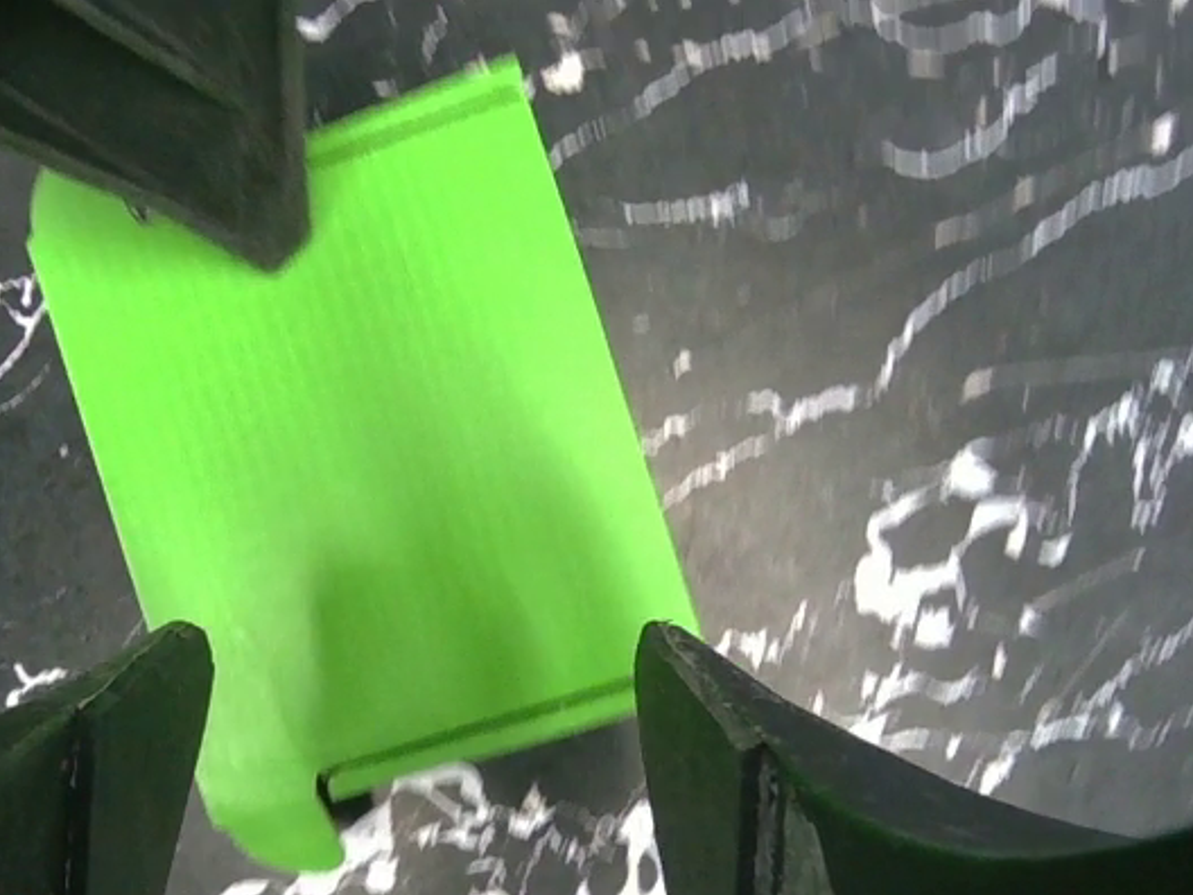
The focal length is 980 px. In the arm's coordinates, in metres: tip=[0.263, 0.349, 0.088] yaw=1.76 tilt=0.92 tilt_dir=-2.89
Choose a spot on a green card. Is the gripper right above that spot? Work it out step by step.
Green card: at (382, 496)
Where the gripper would land: (444, 627)
Gap right in the picture ~ -0.011 m
Gap up in the picture ~ 0.027 m
Picture right, in the arm's axes = (cos(yaw), sin(yaw)) = (cos(1.76), sin(1.76)) = (-0.188, 0.982)
Picture up, in the arm's axes = (-sin(yaw), cos(yaw)) = (-0.982, -0.188)
Move = gap right * picture right + gap up * picture up = -0.011 * (-0.188, 0.982) + 0.027 * (-0.982, -0.188) = (-0.024, -0.016) m
New position = tip + move = (0.263, 0.349) + (-0.024, -0.016) = (0.239, 0.333) m
Distance to move = sqrt((-0.024)**2 + (-0.016)**2) = 0.029 m
Lined up (within 0.02 m)? 0.029 >= 0.02, so no
